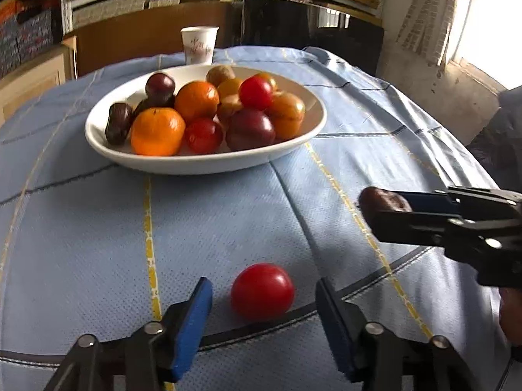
Input: For a 3.2 inches opening, is the red tomato narrow enough?
[A] No
[B] Yes
Output: [B] Yes
Input: Measure how far the red tomato seen at x=262, y=291 and the white oval bowl seen at x=293, y=143 are from each other.
[A] 4.4 inches
[B] 3.0 inches
[C] 1.4 inches
[D] 2.1 inches
Output: [A] 4.4 inches
Input: What distance separates the paper cup seen at x=199, y=44 from the brown fruit seen at x=378, y=200?
[A] 17.0 inches
[B] 27.6 inches
Output: [A] 17.0 inches
